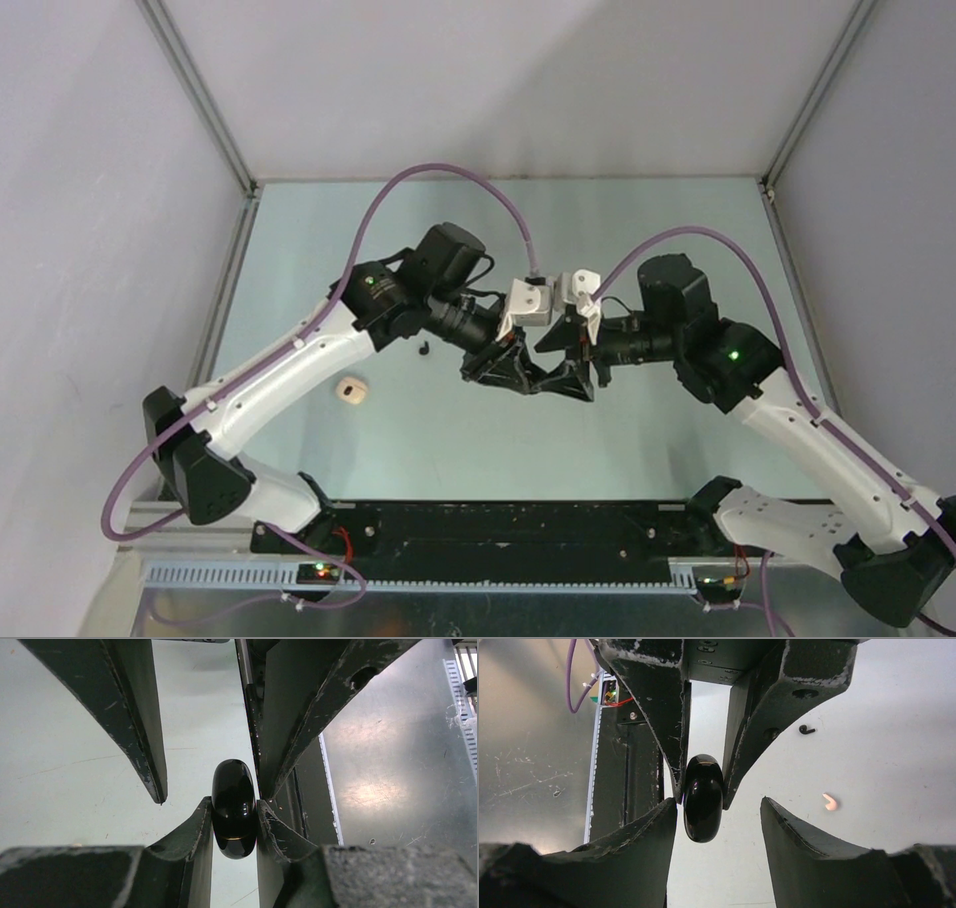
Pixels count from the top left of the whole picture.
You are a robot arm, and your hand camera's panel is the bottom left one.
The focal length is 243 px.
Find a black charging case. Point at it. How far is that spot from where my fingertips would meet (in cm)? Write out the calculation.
Where the fingertips would meet: at (237, 805), depth ≈ 14.9 cm
Black charging case: at (232, 786), depth ≈ 12.5 cm
Forward = object depth − fingertip depth = 12.5 − 14.9 = -2.4 cm
Right of the fingertips ≈ -0.2 cm
Down from the fingertips ≈ -1.3 cm
Straight-line distance = √(forward² + right² + down²) = √((-2.4)² + (-0.2)² + (-1.3)²) = 2.7 cm
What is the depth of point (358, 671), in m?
0.070
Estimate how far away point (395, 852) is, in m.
0.034
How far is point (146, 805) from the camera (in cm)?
37.4
